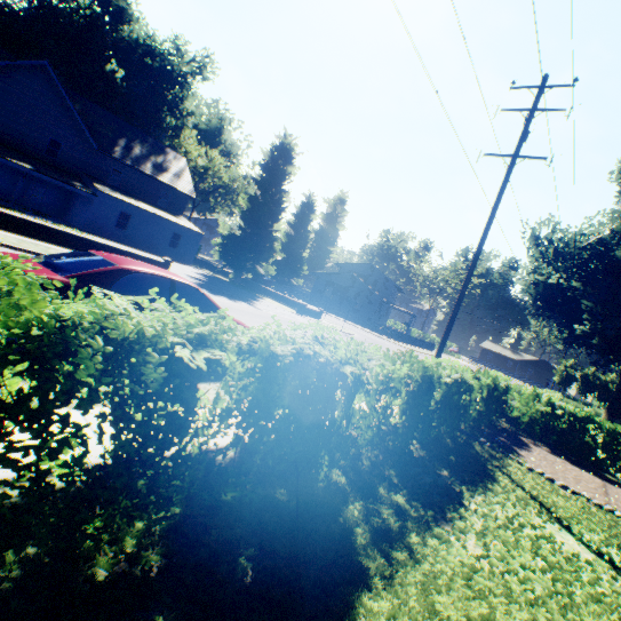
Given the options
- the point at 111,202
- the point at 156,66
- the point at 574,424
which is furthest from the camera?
the point at 156,66

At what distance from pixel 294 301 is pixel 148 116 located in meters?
32.2

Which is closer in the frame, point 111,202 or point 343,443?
point 343,443

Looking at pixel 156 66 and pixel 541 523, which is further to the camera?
pixel 156 66

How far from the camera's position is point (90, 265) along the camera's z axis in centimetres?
584

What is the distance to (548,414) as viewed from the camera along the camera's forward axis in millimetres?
14062

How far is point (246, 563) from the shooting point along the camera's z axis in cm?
328

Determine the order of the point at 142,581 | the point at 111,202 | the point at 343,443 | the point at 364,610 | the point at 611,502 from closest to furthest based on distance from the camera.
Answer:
the point at 142,581 < the point at 364,610 < the point at 343,443 < the point at 611,502 < the point at 111,202

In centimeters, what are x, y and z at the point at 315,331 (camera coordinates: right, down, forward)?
(8, 27, 512)

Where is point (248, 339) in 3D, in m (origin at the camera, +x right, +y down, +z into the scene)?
(-0.59, 0.27, 3.62)

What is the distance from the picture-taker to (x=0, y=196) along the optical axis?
29.8 m

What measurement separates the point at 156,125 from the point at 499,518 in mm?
54630

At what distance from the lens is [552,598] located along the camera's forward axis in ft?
14.0

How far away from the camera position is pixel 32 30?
38.3 meters

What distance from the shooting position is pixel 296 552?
3.54 m

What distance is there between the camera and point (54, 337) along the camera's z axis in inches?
82.8

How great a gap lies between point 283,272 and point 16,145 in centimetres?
3246

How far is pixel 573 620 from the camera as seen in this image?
4.05 m

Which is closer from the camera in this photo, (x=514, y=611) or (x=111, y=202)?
(x=514, y=611)

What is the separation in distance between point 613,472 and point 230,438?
14.9 meters

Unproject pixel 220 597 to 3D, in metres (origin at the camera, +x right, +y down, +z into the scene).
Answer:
(-0.65, 2.08, 2.84)

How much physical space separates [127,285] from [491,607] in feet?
20.6

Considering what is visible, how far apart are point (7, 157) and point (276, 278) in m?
34.0
